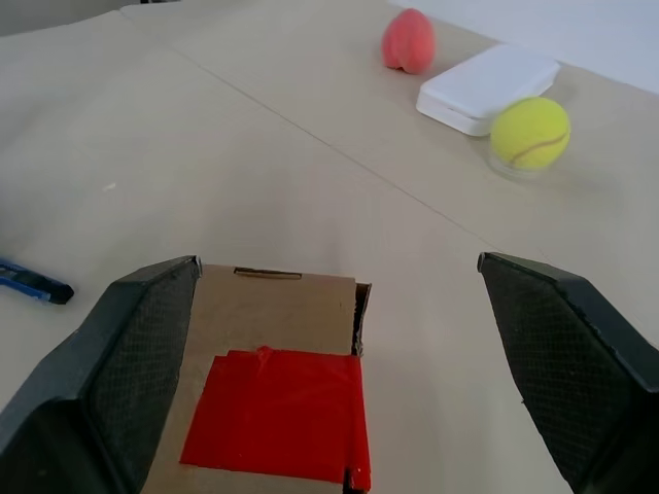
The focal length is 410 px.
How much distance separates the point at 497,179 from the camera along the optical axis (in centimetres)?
35.6

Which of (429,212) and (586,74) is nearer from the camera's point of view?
(429,212)

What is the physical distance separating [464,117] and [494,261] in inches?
13.62

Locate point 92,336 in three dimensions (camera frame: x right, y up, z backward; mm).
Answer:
(-36, -14, -62)

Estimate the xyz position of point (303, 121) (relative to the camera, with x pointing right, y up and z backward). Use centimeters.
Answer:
(-2.1, 12.7, -41.9)

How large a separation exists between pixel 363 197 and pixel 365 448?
0.751 ft

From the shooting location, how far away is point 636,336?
62 mm

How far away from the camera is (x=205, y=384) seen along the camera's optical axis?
155 millimetres

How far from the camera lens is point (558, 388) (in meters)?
0.071

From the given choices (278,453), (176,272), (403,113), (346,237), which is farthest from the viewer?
(403,113)

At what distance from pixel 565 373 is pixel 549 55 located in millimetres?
635

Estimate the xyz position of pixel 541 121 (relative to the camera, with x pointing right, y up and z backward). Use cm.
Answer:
(17.8, 10.1, -33.0)

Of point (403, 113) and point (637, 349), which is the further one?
point (403, 113)

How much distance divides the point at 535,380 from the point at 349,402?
0.082m

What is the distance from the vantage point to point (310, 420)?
0.466 ft

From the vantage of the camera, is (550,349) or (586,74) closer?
(550,349)

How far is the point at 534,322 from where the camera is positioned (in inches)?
3.06

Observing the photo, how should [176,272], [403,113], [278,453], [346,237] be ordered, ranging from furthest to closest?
[403,113] → [346,237] → [278,453] → [176,272]

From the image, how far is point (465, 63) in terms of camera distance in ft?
1.525

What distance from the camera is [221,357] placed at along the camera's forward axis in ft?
0.532

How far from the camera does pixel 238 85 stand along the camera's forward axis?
0.472 m

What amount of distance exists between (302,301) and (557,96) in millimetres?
456
